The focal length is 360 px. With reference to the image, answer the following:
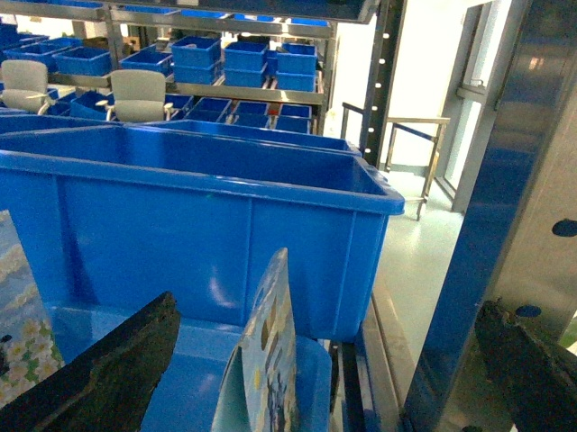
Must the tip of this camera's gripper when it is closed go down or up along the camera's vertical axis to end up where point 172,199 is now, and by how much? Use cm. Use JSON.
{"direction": "up", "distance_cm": 4.6}

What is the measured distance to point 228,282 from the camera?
0.366m

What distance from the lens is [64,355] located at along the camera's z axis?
35.4 cm

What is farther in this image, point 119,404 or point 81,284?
point 81,284

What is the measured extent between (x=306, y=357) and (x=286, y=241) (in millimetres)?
117

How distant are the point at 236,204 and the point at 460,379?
22.6 cm

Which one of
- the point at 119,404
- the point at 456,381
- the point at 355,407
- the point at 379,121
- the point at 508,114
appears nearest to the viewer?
the point at 119,404

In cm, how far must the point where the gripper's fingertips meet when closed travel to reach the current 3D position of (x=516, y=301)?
13.6

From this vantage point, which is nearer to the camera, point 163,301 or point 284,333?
point 163,301

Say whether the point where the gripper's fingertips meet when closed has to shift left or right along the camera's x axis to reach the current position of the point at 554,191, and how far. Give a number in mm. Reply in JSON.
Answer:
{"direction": "right", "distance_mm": 103}

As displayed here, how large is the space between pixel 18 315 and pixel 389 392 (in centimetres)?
31.9

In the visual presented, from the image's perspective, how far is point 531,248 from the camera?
0.562ft

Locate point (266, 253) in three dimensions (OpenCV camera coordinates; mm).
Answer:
(-30, 29, 351)

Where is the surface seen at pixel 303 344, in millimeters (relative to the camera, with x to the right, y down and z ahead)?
(6, 124, 369)

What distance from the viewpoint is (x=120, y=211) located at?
35.0cm

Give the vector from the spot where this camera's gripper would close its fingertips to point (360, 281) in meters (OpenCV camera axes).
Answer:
(0.054, 0.036, 0.262)

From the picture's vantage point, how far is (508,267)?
0.583ft

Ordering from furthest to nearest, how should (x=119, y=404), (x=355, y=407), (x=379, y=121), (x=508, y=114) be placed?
(x=379, y=121)
(x=355, y=407)
(x=508, y=114)
(x=119, y=404)

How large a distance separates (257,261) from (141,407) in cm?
27.3

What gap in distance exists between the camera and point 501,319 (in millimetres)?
89

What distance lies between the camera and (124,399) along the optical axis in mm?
74

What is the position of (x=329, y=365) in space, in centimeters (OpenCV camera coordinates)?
(3.1, 13.6, 34.1)

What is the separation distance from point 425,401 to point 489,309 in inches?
7.53

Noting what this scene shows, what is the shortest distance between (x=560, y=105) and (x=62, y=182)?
0.384 m

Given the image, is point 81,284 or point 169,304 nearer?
point 169,304

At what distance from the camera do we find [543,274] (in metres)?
0.177

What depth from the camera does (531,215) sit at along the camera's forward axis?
0.164m
